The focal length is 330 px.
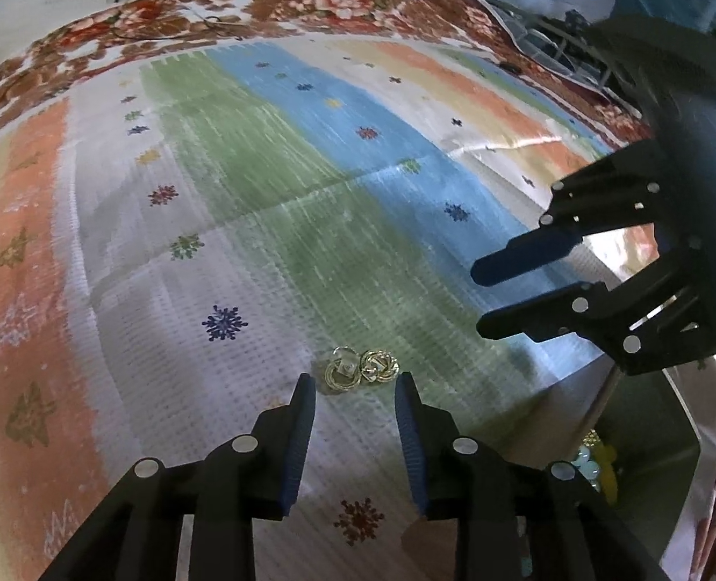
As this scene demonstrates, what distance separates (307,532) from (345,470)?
3.5 cm

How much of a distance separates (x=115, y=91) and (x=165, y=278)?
35.7 centimetres

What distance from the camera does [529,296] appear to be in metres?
0.216

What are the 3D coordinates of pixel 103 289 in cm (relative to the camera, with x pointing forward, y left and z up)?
(15.3, 15.0, 0.3)

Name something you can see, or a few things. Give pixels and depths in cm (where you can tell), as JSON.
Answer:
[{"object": "earrings", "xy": [363, 371], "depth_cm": 16.4}, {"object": "dark box", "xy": [639, 433]}, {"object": "striped cloth", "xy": [252, 175], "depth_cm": 22.8}]

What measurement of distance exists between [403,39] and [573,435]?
32.74 inches

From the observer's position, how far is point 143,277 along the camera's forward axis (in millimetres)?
164

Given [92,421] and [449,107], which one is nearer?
[92,421]

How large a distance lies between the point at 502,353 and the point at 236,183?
215 mm

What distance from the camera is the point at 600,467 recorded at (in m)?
0.145

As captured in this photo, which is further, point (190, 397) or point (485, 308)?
point (485, 308)

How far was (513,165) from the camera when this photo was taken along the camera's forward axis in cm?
32.8

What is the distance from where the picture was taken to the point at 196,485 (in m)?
0.064

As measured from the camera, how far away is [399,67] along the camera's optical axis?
0.447m

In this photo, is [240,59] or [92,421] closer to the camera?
[92,421]

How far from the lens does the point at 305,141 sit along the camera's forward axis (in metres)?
0.264

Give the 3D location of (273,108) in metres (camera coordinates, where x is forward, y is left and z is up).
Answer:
(0.291, 0.085, 0.186)

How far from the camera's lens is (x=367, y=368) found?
16.6cm
